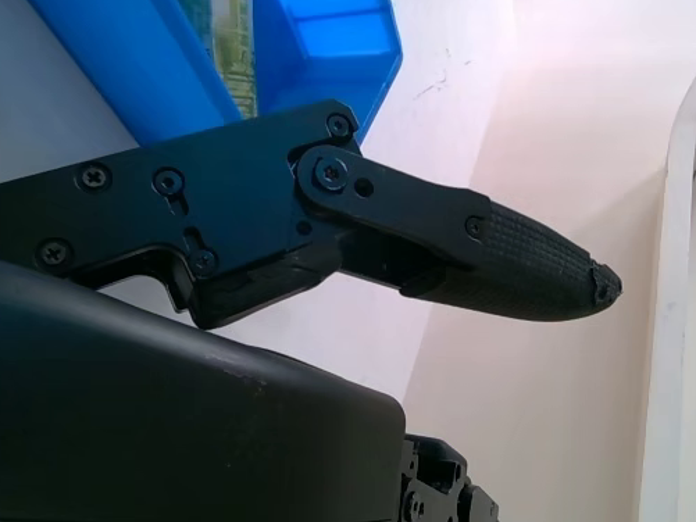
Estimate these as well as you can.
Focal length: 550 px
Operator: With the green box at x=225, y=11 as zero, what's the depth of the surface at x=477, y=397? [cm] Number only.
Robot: 66.7
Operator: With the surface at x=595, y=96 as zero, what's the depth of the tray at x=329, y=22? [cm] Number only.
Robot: -80.5
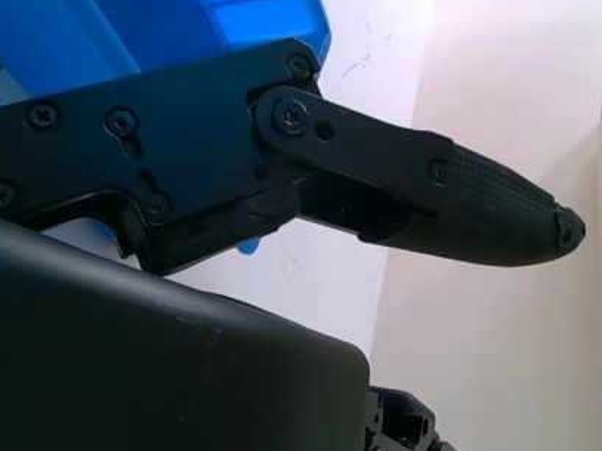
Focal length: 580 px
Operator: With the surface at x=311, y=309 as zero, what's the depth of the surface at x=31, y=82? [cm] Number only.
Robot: -26.9
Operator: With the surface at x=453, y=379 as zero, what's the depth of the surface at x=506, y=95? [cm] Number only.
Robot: 22.6
